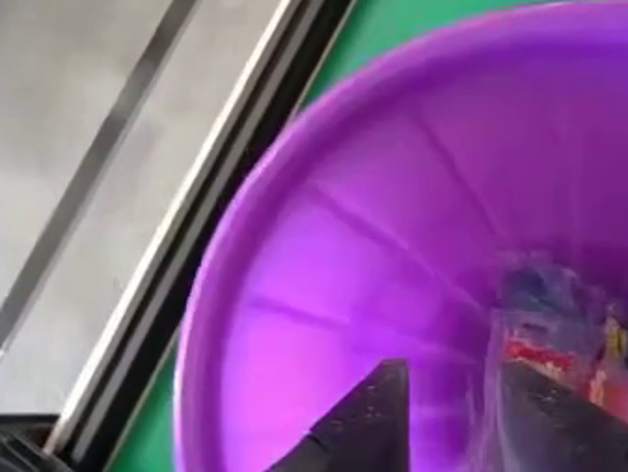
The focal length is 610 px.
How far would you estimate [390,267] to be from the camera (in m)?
0.197

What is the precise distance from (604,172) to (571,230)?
42mm

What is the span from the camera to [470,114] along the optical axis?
0.504 ft

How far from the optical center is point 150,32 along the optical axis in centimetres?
163.3

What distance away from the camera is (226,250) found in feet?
0.501

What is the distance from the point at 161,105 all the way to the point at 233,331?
1.478 meters

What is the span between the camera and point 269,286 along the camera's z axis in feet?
0.530

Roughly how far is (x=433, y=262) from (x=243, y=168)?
138 mm

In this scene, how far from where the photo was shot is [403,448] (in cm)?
8.2

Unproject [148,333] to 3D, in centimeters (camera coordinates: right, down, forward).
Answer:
(-8.2, 4.9, 31.6)

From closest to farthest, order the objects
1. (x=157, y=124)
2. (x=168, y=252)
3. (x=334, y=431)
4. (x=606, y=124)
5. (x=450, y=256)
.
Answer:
(x=334, y=431) → (x=606, y=124) → (x=450, y=256) → (x=168, y=252) → (x=157, y=124)

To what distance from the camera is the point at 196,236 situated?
31.4 cm

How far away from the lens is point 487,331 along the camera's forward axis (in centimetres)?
23.7

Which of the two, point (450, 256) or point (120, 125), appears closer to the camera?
point (450, 256)

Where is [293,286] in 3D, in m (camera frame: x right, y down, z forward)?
(-0.005, 0.014, 0.168)

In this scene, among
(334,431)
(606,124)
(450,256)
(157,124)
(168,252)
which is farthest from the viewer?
(157,124)

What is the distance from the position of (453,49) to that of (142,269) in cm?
23.6

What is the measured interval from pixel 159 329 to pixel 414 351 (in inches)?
5.74

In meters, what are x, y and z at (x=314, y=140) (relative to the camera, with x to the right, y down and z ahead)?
(0.001, -0.023, 0.150)

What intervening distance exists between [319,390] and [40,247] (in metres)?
1.607

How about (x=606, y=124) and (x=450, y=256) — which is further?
(x=450, y=256)

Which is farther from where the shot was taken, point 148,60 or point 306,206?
point 148,60

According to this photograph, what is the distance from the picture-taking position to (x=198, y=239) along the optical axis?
0.315 metres
